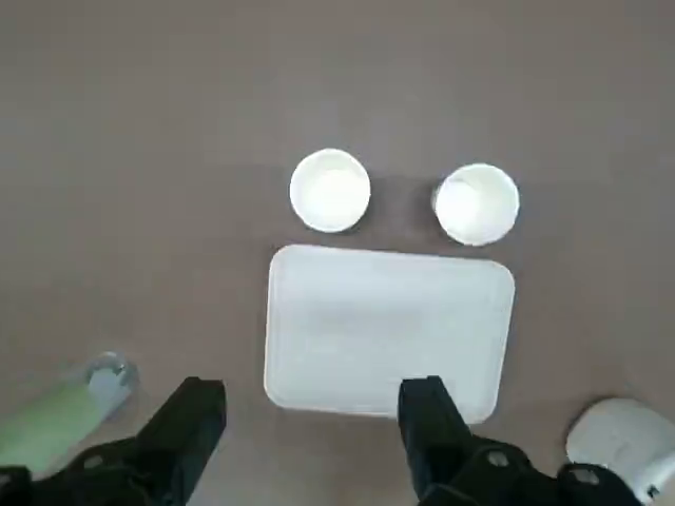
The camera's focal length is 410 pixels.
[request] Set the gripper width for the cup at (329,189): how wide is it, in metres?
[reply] 0.082 metres
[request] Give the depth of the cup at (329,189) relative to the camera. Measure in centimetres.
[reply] 50.1 centimetres
